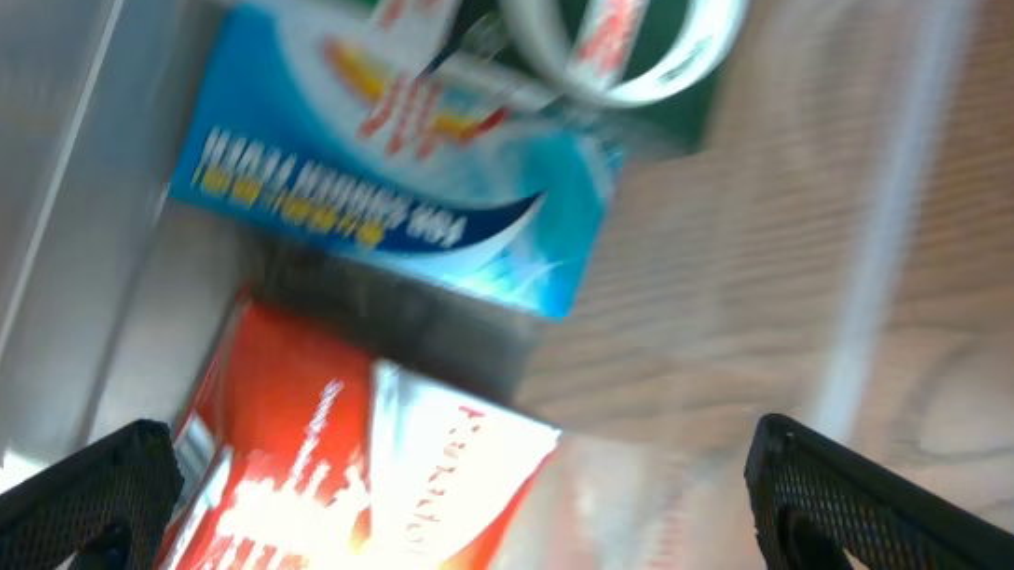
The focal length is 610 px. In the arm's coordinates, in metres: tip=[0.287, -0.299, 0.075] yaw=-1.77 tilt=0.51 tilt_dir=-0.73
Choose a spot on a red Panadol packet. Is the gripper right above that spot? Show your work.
Red Panadol packet: pixel (358, 468)
Where the gripper would land: (386, 374)
Offset right in the picture ≈ -0.007 m
Offset up in the picture ≈ -0.023 m
Picture right, in the arm's axes = (cos(yaw), sin(yaw)) = (cos(-1.77), sin(-1.77)) = (-0.198, -0.980)
Picture up, in the arm's axes = (-sin(yaw), cos(yaw)) = (0.980, -0.198)
Move = offset right · picture right + offset up · picture up = -0.007 · (-0.198, -0.980) + (-0.023) · (0.980, -0.198) = (-0.021, 0.011) m
Target = tip + move = (0.287, -0.299) + (-0.021, 0.011) = (0.266, -0.288) m
Distance to move = √((-0.021)² + 0.011²) = 0.024 m
Lined up (within 0.02 m)? 0.024 ≥ 0.02, so no
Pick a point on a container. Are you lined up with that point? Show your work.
Container: pixel (43, 284)
Where the gripper would land: (386, 374)
Offset right in the picture ≈ -0.082 m
Offset up in the picture ≈ 0.019 m
Picture right, in the arm's axes = (cos(yaw), sin(yaw)) = (cos(-1.77), sin(-1.77)) = (-0.198, -0.980)
Picture up, in the arm's axes = (-sin(yaw), cos(yaw)) = (0.980, -0.198)
Move = offset right · picture right + offset up · picture up = -0.082 · (-0.198, -0.980) + 0.019 · (0.980, -0.198) = (0.035, 0.077) m
Target = tip + move = (0.287, -0.299) + (0.035, 0.077) = (0.322, -0.222) m
Distance to move = √(0.035² + 0.077²) = 0.085 m
Lined up (within 0.02 m)? 0.085 ≥ 0.02, so no
